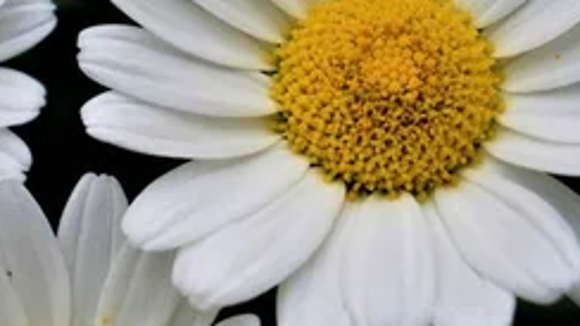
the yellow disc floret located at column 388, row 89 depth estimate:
7.3 inches
